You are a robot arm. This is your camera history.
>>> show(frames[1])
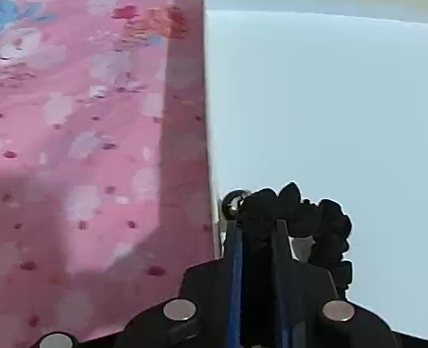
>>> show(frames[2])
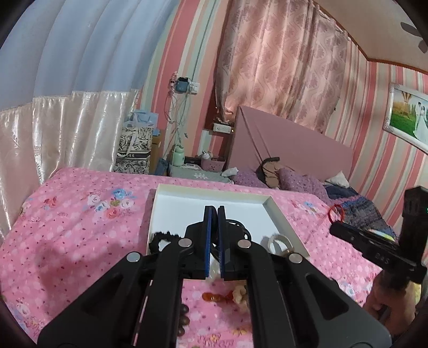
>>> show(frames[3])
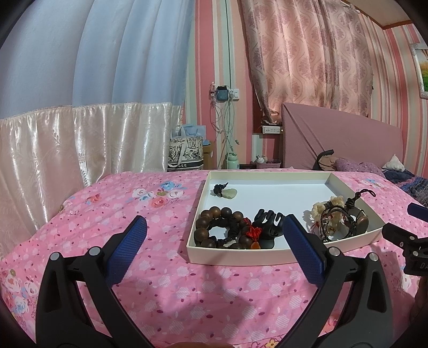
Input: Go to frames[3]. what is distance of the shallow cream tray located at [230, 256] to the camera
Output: 0.168 m.
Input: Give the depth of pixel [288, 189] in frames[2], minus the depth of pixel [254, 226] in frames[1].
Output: 0.927 m.
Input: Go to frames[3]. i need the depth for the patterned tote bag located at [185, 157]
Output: 0.877 m.
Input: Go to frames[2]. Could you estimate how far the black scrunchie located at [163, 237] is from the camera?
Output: 0.271 m.
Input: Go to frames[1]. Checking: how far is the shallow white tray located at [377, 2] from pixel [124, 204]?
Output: 0.211 m.
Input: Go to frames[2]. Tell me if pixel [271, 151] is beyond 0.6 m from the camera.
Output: Yes.
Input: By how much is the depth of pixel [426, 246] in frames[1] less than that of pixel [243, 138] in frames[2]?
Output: 1.100 m.
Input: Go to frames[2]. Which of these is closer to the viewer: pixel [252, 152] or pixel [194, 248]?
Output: Pixel [194, 248].
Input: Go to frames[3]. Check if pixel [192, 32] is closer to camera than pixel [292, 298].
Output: No.
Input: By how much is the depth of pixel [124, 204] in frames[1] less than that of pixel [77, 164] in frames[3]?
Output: 0.163 m.
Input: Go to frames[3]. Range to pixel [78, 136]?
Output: 0.322 m.
